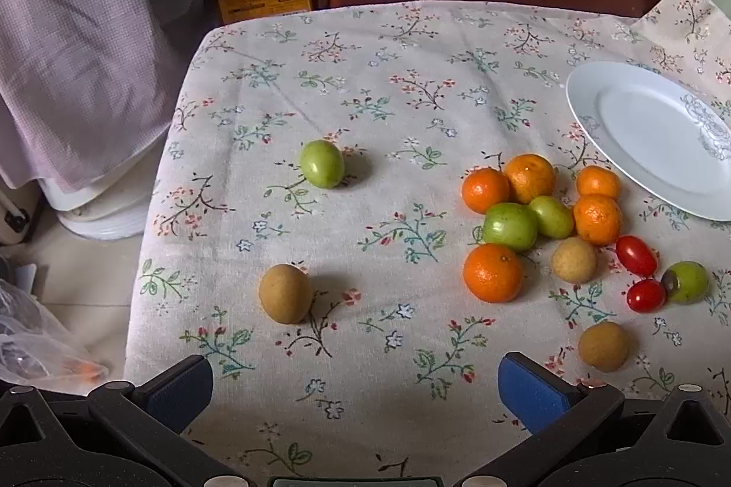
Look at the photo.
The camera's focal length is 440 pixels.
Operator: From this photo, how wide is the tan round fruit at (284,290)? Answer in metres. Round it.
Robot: 0.03
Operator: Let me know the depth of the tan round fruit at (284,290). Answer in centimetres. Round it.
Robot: 22
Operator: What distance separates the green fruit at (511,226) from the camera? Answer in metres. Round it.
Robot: 0.24
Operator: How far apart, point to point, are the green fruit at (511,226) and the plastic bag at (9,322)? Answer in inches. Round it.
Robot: 22
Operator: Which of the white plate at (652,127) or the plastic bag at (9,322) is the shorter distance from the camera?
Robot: white plate
